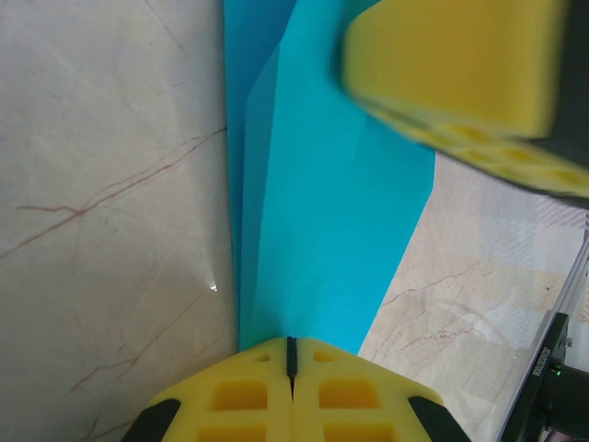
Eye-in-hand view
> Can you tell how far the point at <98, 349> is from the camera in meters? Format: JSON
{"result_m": 0.062}
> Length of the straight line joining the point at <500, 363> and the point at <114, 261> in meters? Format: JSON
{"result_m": 0.285}
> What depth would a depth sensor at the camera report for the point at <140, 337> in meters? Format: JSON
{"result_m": 0.067}
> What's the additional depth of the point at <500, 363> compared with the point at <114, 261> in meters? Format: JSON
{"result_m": 0.197}
